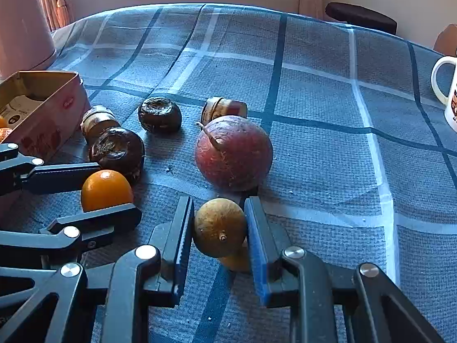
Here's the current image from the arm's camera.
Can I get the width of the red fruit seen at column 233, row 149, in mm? approx. 48 millimeters
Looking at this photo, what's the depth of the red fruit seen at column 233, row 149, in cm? approx. 14.5 centimeters
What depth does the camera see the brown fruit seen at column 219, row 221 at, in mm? approx. 103 millimeters
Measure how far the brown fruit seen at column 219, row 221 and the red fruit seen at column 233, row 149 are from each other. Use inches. approx. 2.0 inches
